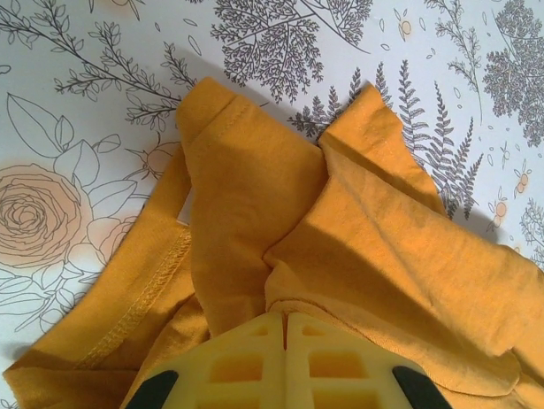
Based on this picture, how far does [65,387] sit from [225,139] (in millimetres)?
116

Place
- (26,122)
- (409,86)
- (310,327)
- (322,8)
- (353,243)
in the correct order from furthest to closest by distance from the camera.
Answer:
(409,86), (322,8), (353,243), (26,122), (310,327)

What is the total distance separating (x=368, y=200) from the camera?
0.558 feet

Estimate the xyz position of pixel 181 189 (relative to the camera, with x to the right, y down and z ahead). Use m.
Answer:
(-0.039, -0.006, 0.152)

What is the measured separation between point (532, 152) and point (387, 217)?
0.19m

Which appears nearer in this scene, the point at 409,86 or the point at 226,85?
the point at 226,85

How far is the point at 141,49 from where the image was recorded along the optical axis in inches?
5.61

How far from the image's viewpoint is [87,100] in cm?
13.6

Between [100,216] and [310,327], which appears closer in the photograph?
[310,327]

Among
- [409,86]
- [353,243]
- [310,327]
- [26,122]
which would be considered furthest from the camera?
[409,86]

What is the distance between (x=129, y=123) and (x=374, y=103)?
0.13m

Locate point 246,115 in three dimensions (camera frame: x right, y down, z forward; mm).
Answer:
(-11, -38, 149)

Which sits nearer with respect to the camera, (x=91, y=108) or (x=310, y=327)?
(x=310, y=327)

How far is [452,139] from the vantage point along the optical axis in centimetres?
23.0

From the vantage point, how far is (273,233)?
144 mm

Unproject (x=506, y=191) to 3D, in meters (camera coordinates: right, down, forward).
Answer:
(0.182, -0.010, 0.262)

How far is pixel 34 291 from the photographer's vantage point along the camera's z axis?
0.435 ft

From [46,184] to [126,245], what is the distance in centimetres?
3.7

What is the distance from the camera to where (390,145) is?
19.9 centimetres

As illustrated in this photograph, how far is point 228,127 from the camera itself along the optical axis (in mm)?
146

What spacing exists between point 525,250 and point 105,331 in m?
0.31

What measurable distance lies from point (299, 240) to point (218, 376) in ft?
0.27

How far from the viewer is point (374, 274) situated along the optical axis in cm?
16.0
